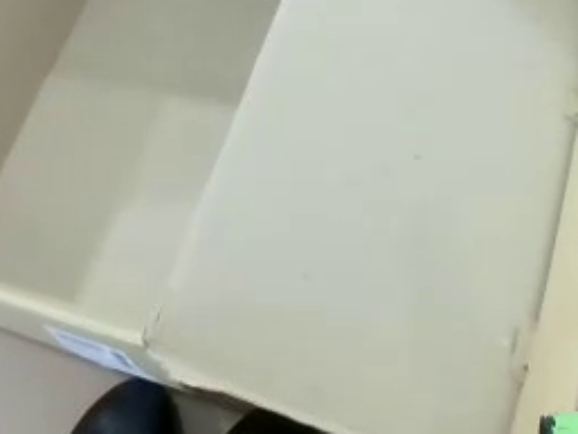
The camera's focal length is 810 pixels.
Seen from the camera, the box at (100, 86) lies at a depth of 59.1 cm.
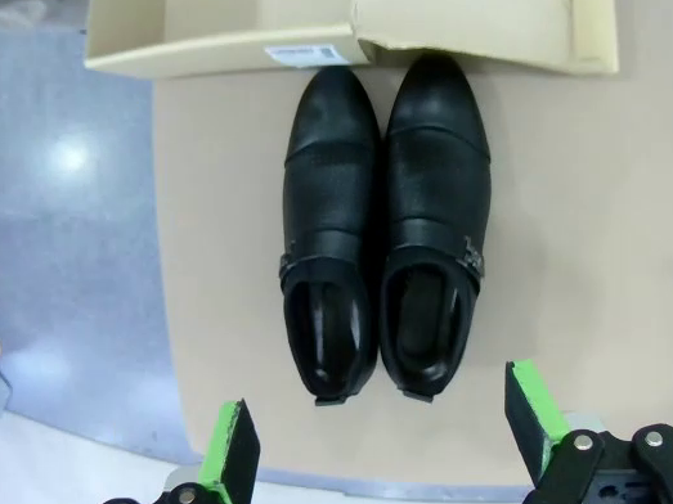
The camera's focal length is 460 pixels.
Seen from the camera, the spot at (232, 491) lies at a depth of 9.9 cm.
